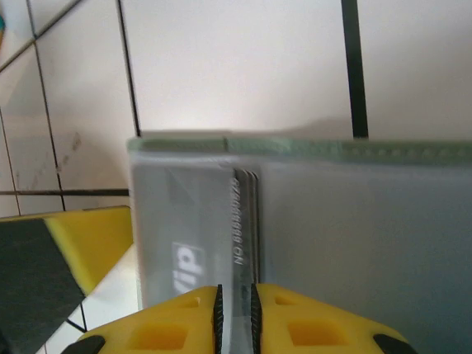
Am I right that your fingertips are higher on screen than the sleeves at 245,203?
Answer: No.
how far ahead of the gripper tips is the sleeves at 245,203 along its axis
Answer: About 2.1 cm.
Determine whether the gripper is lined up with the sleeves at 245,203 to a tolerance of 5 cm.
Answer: yes
